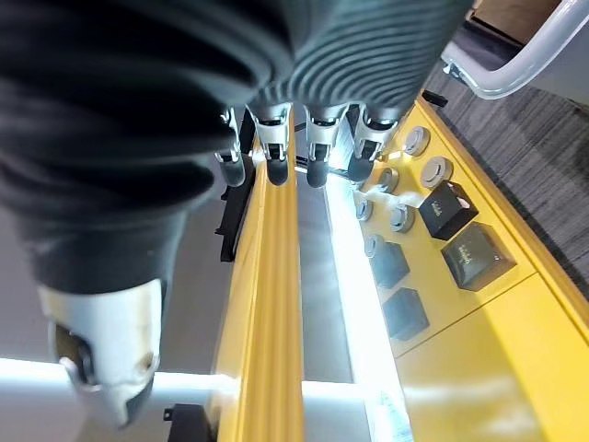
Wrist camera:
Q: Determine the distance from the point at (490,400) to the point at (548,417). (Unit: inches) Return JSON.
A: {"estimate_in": 3.6}
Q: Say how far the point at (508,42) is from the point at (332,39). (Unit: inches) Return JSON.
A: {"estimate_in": 16.5}
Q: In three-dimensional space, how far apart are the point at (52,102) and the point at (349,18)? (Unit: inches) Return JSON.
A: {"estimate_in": 2.6}
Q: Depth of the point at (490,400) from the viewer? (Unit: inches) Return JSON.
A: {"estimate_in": 20.3}
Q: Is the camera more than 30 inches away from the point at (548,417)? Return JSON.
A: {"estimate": false}
